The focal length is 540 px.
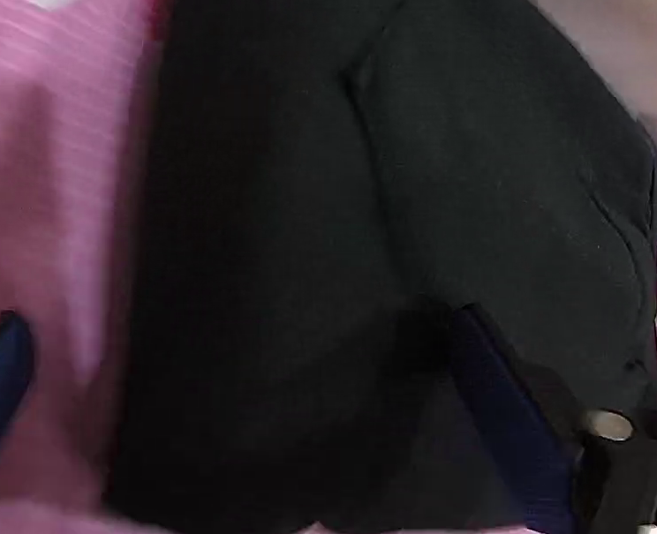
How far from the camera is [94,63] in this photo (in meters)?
0.133

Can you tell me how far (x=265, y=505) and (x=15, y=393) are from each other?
0.060 metres

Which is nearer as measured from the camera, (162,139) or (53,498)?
(53,498)

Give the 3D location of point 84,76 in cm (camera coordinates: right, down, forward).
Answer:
(-6.5, -5.0, 12.9)

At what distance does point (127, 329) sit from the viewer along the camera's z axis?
120 mm

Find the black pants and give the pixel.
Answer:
(330, 193)

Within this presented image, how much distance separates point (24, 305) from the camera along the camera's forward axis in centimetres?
10.4

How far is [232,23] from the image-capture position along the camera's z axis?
145 millimetres

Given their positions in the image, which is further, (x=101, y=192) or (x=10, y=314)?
(x=101, y=192)

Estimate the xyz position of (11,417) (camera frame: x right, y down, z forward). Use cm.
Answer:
(-6.1, 3.3, 9.3)

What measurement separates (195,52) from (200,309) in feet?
0.241

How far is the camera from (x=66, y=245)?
4.52 inches

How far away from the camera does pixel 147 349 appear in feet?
0.391

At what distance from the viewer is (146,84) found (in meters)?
0.143

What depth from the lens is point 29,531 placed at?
0.296 ft

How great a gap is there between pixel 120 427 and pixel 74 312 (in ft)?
0.093
